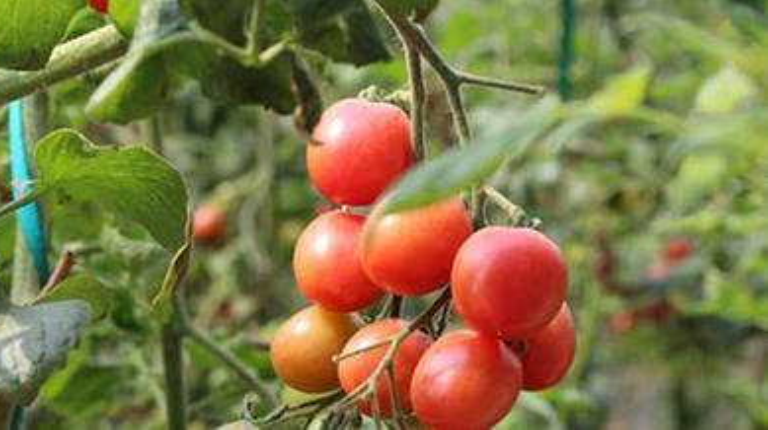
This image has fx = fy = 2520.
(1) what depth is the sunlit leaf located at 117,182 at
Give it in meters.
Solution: 0.743 meters
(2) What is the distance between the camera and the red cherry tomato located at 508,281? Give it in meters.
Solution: 0.659 meters
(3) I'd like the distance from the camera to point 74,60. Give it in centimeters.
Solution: 72.3 centimeters
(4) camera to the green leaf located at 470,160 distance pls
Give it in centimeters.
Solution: 54.3 centimeters
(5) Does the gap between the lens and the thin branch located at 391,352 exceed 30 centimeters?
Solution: yes
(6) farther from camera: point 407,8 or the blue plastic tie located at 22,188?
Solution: the blue plastic tie located at 22,188
